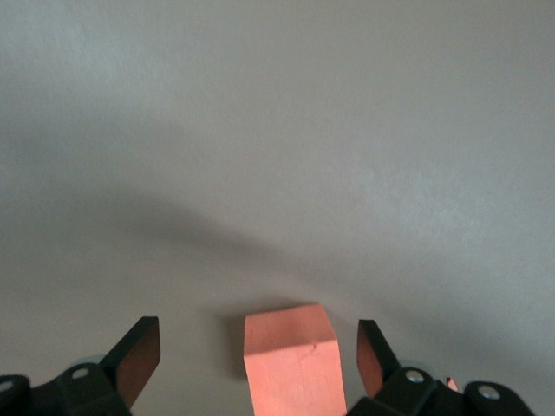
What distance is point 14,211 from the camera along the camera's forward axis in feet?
0.808

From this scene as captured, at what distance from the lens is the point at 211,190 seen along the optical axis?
253 mm

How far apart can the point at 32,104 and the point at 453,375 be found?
1.296 ft

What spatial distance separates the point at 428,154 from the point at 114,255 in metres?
0.253

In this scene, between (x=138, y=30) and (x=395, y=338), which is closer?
(x=138, y=30)

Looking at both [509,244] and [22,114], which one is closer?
[22,114]

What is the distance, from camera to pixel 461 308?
279mm

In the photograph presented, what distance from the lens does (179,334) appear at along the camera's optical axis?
0.267 m

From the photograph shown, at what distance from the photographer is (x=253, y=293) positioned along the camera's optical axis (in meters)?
0.266

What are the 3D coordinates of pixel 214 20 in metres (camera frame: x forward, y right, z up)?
(0.236, -0.046, 0.135)

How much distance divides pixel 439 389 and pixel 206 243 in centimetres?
19.1

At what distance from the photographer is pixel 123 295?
0.854 feet

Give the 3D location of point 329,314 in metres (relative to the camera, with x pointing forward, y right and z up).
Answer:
(0.273, 0.040, -0.083)

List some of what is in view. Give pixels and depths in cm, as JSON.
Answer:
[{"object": "orange block", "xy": [290, 356], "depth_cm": 21.6}]

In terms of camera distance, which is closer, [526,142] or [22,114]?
[22,114]

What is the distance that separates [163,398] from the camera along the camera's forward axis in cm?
27.4

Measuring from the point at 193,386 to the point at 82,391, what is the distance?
0.203 metres

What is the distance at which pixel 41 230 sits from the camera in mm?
249
